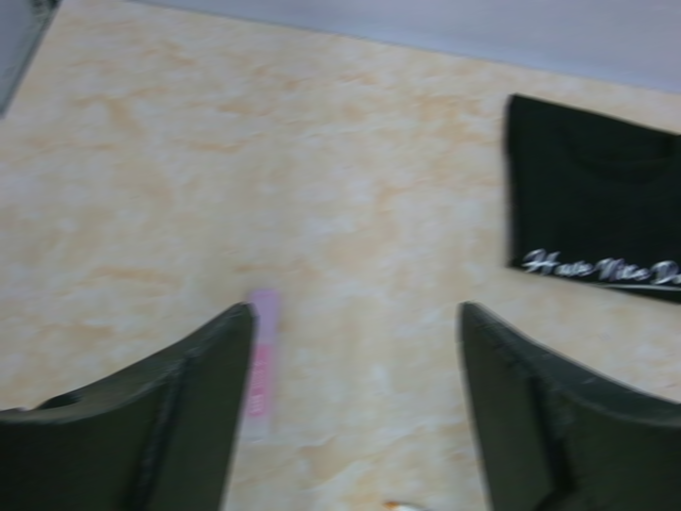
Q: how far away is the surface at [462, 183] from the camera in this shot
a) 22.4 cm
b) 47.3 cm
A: b
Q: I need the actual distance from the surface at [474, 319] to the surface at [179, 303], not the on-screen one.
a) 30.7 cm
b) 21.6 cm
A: a
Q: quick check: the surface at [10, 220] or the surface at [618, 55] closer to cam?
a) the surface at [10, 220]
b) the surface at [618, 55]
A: a
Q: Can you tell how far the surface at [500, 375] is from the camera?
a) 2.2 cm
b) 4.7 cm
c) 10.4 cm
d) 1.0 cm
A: c
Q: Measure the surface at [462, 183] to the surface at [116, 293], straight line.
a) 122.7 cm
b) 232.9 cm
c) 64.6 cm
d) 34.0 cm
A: d
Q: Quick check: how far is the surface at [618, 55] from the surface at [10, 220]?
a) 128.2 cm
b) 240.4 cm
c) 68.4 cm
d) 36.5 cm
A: c
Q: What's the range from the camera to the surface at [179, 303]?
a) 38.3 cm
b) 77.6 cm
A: a
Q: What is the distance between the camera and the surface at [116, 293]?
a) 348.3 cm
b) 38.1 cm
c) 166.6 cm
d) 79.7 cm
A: b
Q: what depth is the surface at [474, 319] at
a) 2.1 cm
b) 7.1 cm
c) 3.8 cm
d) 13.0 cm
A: d
